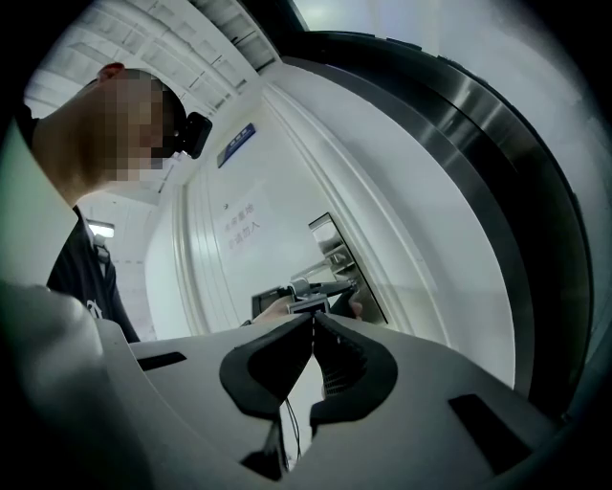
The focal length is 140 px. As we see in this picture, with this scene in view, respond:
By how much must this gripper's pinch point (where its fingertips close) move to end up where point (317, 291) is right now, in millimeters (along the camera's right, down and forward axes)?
(24, 30, 132)

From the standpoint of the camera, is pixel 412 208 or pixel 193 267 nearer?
pixel 412 208

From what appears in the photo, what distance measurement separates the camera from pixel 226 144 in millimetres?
672

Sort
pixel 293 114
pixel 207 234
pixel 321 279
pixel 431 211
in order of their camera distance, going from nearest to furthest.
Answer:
pixel 431 211 < pixel 321 279 < pixel 293 114 < pixel 207 234

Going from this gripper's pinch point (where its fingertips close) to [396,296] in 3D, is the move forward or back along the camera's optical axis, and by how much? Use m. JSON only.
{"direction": "forward", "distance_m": 0.165}

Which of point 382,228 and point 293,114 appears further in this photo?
point 293,114

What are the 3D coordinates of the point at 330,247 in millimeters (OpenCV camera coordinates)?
(59, 12, 374)

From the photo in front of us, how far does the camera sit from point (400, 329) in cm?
26.8

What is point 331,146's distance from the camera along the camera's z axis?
354mm

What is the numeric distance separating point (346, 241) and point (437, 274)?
222 mm

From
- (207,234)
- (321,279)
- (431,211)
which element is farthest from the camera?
(207,234)

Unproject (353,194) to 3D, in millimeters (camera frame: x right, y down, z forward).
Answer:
(108, -114, 324)

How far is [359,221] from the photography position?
322 mm

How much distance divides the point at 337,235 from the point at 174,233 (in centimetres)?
97.3

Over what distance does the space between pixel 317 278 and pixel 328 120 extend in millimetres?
508

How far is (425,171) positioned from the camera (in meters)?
0.271

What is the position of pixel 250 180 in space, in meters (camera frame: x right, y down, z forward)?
(-0.235, -0.256, 0.540)

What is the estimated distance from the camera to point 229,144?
0.650 meters

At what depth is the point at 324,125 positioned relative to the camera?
37.1 cm

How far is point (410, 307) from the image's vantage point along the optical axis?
0.251 metres

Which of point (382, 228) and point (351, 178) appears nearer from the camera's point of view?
point (382, 228)

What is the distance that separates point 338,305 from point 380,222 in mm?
191

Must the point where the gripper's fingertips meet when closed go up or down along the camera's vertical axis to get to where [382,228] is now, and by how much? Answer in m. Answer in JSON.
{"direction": "up", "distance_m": 0.084}

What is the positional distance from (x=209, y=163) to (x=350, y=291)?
996 millimetres

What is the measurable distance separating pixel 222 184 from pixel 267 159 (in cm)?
28.1

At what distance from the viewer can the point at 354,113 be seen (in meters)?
0.359

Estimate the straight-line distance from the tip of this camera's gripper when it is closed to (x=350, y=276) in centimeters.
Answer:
26.4
